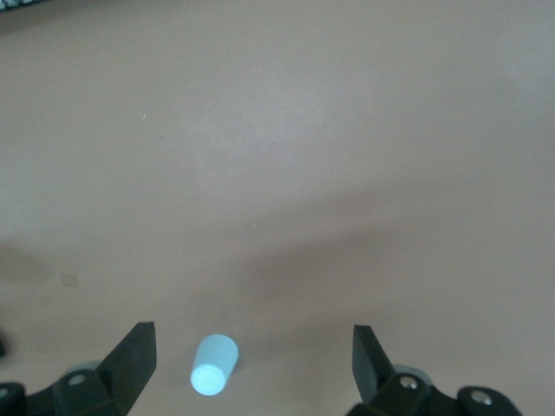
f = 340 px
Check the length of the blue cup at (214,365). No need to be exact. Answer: ~10 cm
